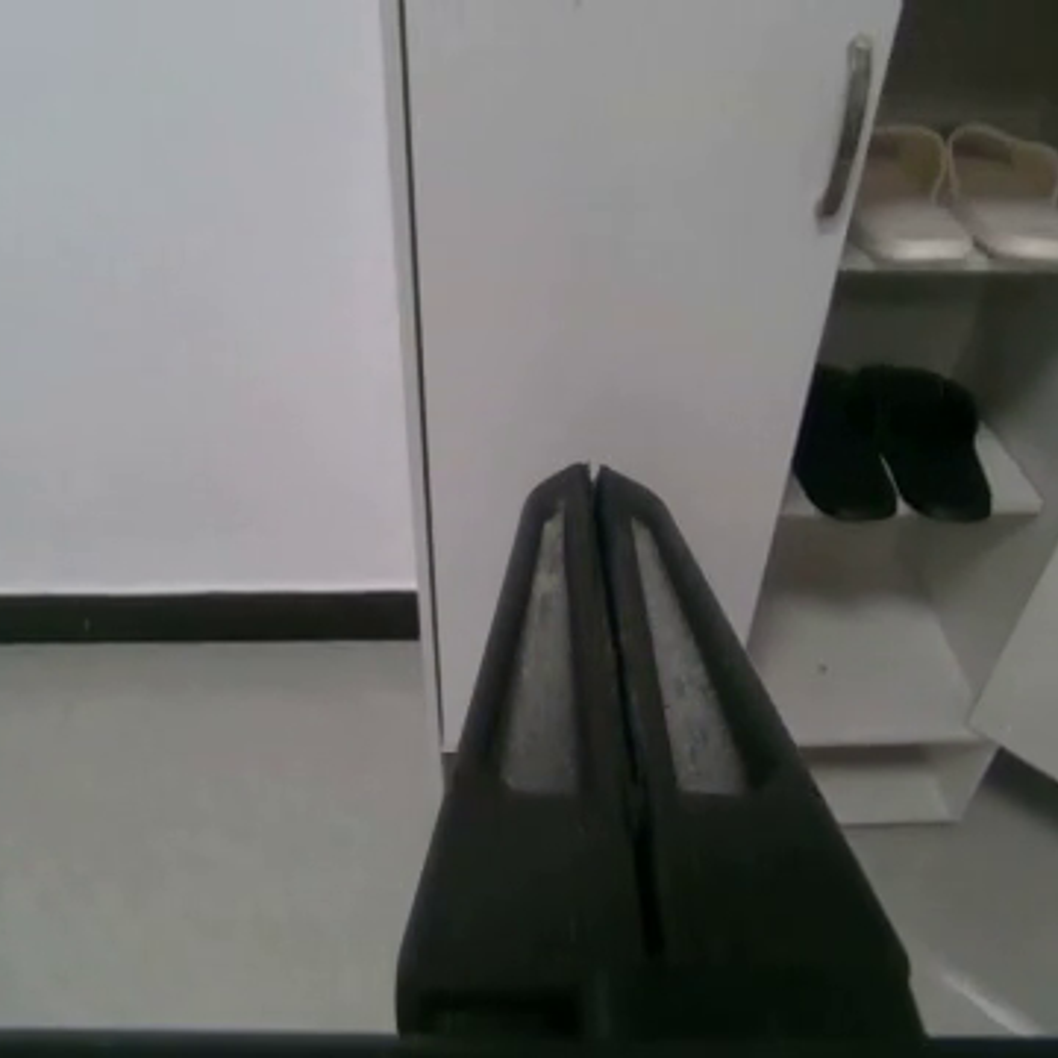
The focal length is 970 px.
Against the black slipper, is the metal handle down or up in the picture? Answer: up
is the black slipper too wide for a gripper opening of 0.042 m? Answer: yes
The metal handle is staying where it is; to get the black slipper there, must it go farther from the camera or closer to it? Answer: closer
